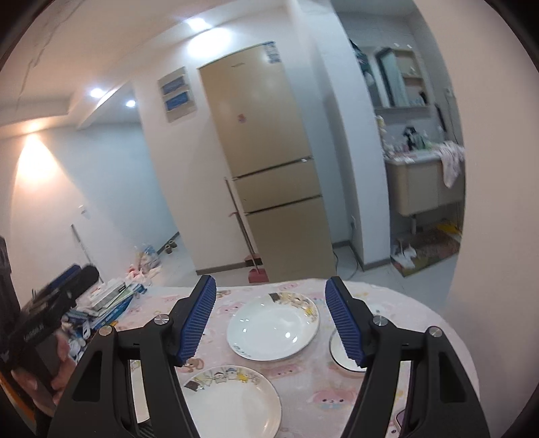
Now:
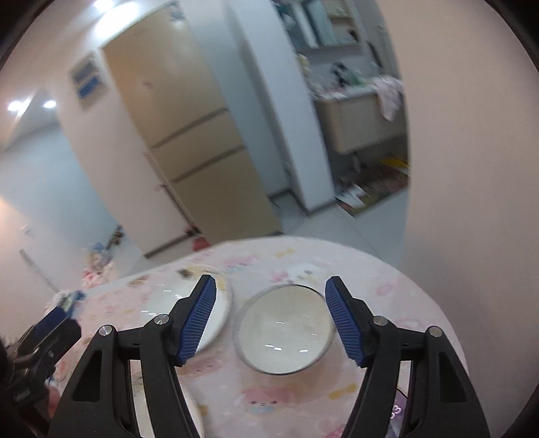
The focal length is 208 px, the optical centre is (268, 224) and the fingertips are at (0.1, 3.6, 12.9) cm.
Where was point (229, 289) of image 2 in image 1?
[318, 316]
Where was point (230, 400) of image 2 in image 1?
[304, 398]
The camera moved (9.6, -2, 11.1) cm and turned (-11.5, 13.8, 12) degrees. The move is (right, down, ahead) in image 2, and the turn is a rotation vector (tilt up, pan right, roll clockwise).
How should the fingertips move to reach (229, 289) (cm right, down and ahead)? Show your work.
In image 1: (318, 316)
Lens distortion: too large to triangulate
Depth: about 34.6 cm
Right of the camera: about -6.8 cm
Down from the camera: about 11.2 cm
Offset = (right, down, depth) - fingertips = (-6.8, 11.2, 34.6) - (0.1, 3.6, 12.9) = (-6.9, 7.6, 21.7) cm
Would closing now pinch that exact spot? no
